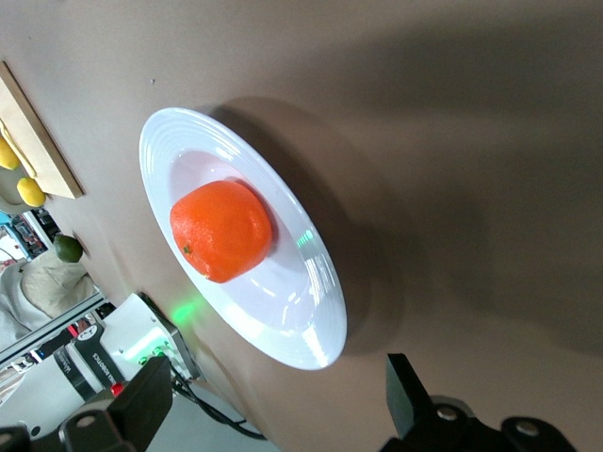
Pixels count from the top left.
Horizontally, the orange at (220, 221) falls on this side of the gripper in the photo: left
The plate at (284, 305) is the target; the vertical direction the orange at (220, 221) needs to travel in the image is down.
